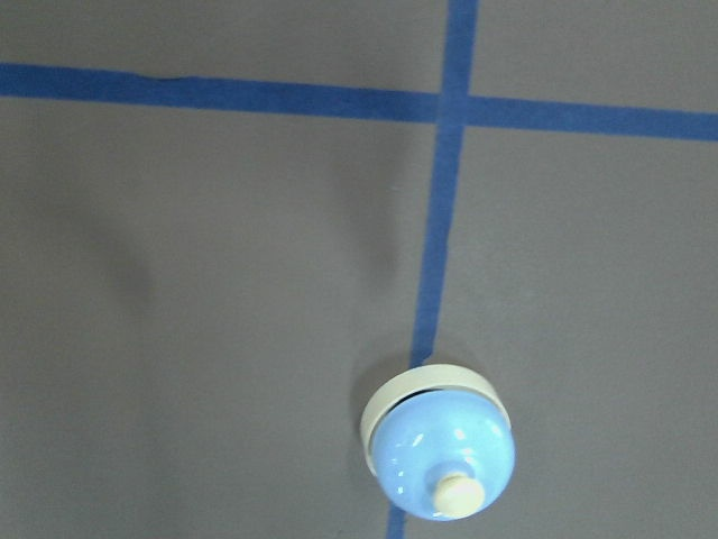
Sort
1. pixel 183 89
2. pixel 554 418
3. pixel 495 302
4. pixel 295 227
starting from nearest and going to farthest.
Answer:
pixel 183 89
pixel 295 227
pixel 495 302
pixel 554 418

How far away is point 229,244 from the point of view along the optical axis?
0.663 ft

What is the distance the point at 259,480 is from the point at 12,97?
0.180 m

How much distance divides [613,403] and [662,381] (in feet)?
0.079

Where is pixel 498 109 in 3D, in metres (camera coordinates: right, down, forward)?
(0.032, -0.055, 0.190)

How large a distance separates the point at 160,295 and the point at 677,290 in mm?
206

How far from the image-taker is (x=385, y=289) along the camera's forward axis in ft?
0.707

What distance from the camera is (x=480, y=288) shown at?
21.9 cm

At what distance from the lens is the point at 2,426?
0.748 ft

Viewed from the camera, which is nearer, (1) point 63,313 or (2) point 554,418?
(1) point 63,313

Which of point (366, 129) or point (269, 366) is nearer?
point (366, 129)

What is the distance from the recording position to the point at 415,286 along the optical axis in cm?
21.6

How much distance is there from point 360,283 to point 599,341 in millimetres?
105

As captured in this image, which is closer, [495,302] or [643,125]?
[643,125]

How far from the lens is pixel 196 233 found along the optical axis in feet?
0.654

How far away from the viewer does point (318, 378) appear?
9.08 inches

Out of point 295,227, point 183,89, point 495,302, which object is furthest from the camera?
point 495,302

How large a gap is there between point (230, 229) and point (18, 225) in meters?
0.074

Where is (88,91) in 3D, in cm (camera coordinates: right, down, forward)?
(-10.4, -5.8, 17.9)

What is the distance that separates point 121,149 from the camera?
18.6cm

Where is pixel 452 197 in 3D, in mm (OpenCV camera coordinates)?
(17, -27, 202)

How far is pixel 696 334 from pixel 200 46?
22.4cm

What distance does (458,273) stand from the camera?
8.49 inches
